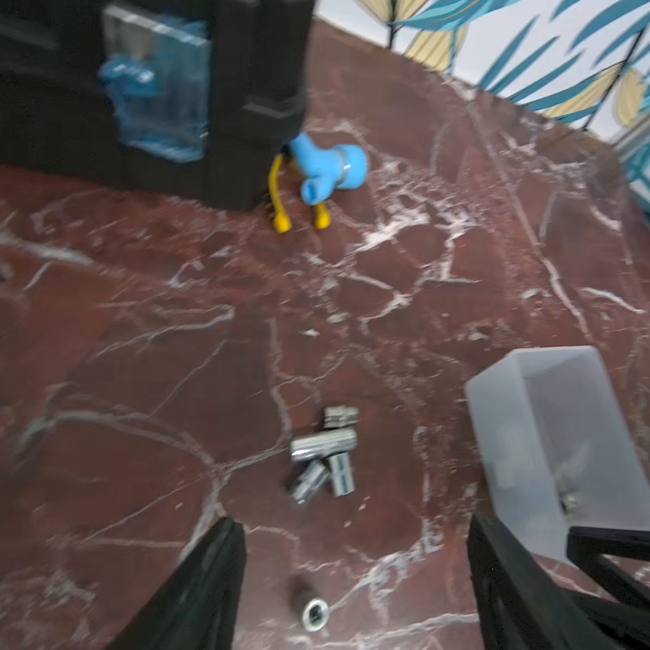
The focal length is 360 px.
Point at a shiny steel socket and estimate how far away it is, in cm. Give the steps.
Pixel: (337, 441)
Edges: (289, 451), (356, 437)
Apparent span = √((356 − 289)² + (451 − 437)²) = 68 px
Actual span ≈ 4.9 cm
Depth = focal length × actual span / apparent span = 360 × 4.9 / 68 = 25.9 cm
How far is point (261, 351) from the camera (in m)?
0.280
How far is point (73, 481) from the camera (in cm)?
20.8
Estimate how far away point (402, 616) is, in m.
0.252
